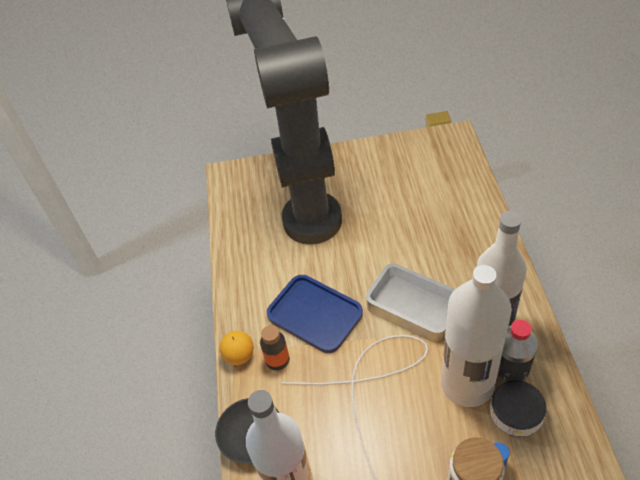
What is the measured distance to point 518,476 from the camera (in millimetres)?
1048

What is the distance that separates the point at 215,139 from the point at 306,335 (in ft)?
6.240

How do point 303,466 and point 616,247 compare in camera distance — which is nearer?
point 303,466

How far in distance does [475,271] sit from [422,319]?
336mm

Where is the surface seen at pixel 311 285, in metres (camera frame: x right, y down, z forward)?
(-0.016, 0.087, 1.307)

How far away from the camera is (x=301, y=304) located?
4.205 feet

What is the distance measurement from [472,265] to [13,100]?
276.3 cm

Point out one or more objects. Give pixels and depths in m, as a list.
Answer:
- tray (410, 301): 1.264 m
- bottle (517, 352): 1.066 m

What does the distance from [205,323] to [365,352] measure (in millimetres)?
1272

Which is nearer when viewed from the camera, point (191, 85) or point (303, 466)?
point (303, 466)

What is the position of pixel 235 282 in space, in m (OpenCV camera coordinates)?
(-0.165, 0.083, 1.335)

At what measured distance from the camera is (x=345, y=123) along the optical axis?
2.974 m

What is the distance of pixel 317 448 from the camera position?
3.627 ft

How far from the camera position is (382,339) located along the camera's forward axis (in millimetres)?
1218

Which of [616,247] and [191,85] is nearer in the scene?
[616,247]

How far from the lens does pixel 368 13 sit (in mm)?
3487

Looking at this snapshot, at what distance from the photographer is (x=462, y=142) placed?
1522 mm

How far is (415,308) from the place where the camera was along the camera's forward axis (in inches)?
49.33
